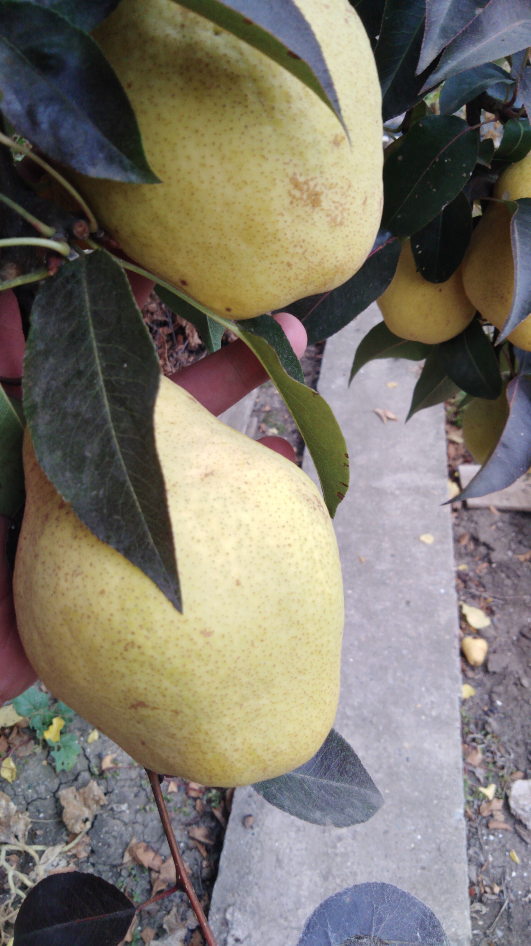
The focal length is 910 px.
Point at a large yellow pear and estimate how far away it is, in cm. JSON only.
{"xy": [224, 628], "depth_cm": 26.8}
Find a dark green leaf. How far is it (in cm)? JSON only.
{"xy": [100, 412], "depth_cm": 24.8}
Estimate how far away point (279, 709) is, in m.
0.294
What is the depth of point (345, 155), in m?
0.268
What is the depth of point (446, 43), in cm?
29.8
